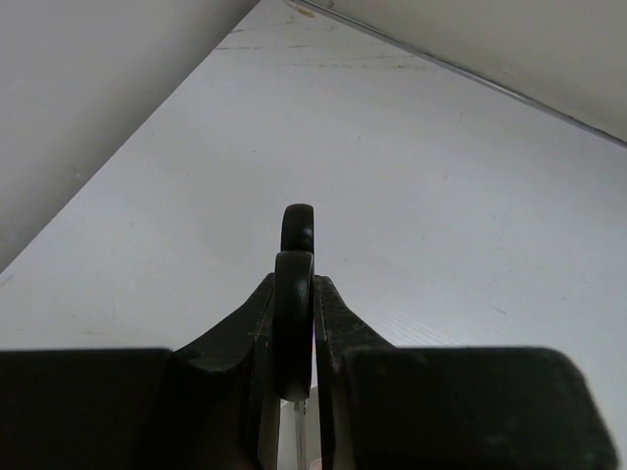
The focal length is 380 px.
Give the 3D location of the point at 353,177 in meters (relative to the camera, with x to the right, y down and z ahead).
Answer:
(0.038, -0.064, 0.391)

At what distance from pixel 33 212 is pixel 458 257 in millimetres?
393

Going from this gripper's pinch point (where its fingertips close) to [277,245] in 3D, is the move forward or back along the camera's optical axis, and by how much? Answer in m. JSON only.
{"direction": "forward", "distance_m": 0.200}

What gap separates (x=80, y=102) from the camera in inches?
13.62

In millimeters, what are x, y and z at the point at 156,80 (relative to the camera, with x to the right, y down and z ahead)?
(-176, -176, 419)

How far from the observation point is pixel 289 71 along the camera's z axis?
17.49 inches

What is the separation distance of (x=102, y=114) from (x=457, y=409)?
43.1cm

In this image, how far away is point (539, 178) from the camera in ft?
1.377

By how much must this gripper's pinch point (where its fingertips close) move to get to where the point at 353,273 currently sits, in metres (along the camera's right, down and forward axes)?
(0.039, 0.014, 0.197)

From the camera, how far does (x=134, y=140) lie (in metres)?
0.380

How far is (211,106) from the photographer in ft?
1.343

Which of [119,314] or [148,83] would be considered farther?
[148,83]

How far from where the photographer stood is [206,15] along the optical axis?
0.456 metres

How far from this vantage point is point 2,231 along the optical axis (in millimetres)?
325

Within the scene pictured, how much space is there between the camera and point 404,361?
3.3 cm

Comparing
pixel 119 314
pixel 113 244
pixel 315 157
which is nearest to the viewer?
pixel 119 314

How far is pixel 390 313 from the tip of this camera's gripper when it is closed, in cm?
20.4

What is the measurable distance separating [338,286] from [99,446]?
313 mm

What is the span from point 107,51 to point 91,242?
176 millimetres

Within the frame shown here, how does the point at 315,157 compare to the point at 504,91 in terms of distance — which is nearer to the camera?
the point at 315,157

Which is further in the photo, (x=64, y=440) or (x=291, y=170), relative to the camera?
(x=291, y=170)

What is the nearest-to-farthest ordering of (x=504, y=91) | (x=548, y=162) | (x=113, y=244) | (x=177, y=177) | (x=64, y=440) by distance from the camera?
(x=64, y=440) → (x=113, y=244) → (x=177, y=177) → (x=548, y=162) → (x=504, y=91)

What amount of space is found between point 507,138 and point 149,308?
418mm

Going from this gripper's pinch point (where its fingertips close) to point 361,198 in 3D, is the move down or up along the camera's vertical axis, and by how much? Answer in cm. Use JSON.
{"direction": "up", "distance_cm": 5.8}

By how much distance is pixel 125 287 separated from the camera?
31.8 cm

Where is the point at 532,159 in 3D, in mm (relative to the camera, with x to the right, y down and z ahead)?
(245, -92, 431)

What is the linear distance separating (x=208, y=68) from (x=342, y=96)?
0.156 m
